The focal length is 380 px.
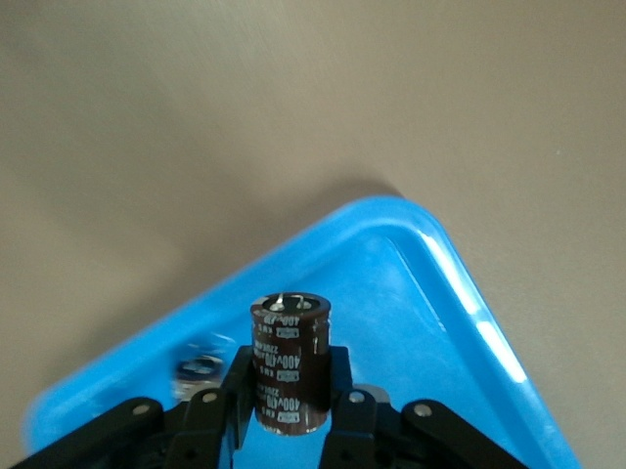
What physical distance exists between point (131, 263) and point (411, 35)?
20.4 centimetres

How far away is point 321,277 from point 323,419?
0.298ft

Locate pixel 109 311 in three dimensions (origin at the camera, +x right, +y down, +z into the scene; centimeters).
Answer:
(-12.7, 4.5, 23.1)

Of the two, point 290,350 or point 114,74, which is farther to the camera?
point 114,74

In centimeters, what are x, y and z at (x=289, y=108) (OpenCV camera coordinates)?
(-1.5, -7.1, 20.8)

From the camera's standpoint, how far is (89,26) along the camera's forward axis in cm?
20.2

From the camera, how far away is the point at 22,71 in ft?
0.678

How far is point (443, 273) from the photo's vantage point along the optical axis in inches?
7.51

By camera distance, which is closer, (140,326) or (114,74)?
(114,74)

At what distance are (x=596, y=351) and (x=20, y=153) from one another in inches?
14.20

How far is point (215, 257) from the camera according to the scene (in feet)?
0.734

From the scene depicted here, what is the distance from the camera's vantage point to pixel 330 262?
22.0cm

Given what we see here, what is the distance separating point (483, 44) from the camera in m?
0.200

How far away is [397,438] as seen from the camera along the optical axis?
0.106 metres

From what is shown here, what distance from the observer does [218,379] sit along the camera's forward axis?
21.4 cm

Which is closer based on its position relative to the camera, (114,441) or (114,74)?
(114,441)

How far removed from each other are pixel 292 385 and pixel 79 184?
0.572 ft

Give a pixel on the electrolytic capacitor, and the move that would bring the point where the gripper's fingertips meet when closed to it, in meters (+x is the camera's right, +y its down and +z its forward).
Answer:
(290, 357), offset (0.002, -0.021, -0.032)
